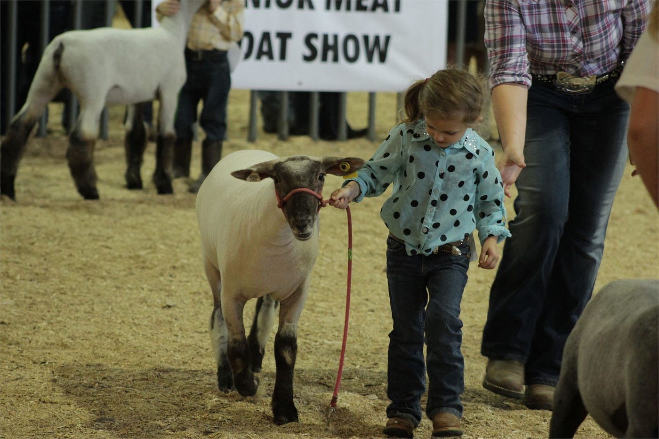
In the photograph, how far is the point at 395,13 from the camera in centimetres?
1703

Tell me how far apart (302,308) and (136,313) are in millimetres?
2698

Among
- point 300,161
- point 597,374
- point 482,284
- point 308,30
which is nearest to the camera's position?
point 597,374

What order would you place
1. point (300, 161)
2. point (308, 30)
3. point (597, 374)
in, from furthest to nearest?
point (308, 30)
point (300, 161)
point (597, 374)

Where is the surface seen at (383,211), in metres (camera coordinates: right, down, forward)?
(0.23, -0.04, 6.50)

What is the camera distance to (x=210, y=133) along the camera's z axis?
47.7 feet

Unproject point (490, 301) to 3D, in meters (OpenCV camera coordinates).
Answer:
(0.78, 0.40, 7.53)

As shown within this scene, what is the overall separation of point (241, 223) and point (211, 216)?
2.27ft

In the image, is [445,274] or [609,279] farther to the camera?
[609,279]

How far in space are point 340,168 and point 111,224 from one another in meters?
6.60

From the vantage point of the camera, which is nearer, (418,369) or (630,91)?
(630,91)

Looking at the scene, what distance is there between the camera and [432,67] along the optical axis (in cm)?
1719

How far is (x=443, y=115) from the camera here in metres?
5.97

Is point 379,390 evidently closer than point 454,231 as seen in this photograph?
No

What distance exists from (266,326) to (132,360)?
76 cm

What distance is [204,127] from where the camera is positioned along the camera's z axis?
14457 millimetres

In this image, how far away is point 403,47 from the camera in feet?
56.2

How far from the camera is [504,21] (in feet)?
22.0

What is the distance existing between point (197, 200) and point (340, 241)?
4.79 metres

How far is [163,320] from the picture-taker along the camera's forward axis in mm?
9173

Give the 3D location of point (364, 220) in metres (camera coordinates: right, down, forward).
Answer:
(0.31, 0.01, 13.68)

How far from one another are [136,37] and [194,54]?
3.12 ft

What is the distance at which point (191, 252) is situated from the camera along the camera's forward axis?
11.7 metres
